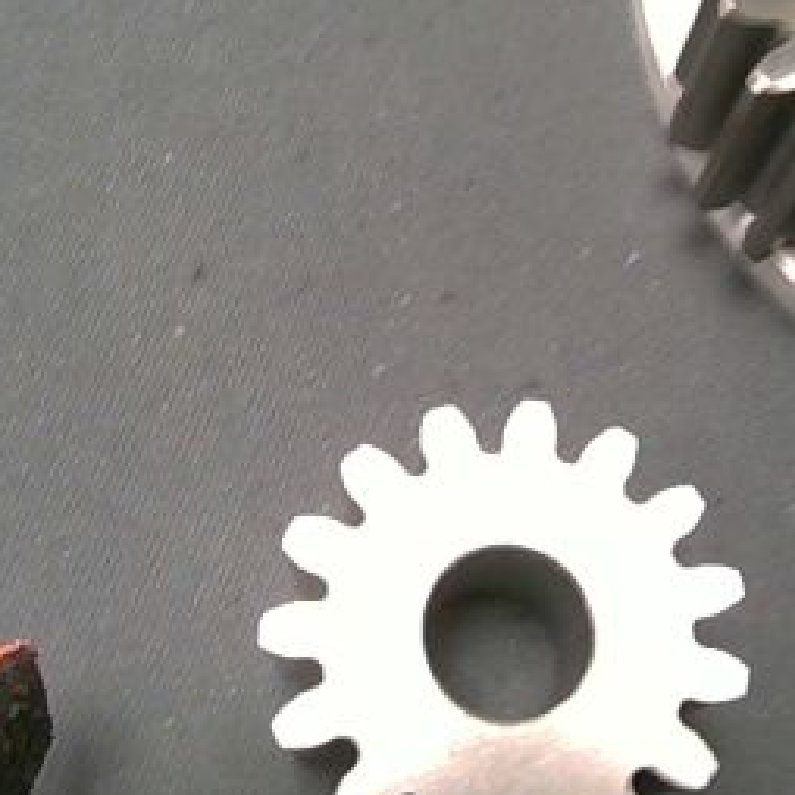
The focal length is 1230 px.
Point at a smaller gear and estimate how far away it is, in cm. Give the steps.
Position in the image: (514, 521)
Endpoints: (297, 750), (675, 561)
Apparent size = sqrt((675 - 297)^2 + (750 - 561)^2) = 423 px
Physical size: about 3.7 cm
Depth = focal length * physical size / apparent size = 1230 * 3.7 / 423 = 10.8 cm
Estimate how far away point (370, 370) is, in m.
0.141
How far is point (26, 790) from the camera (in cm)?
9.5
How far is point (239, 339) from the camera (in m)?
0.140
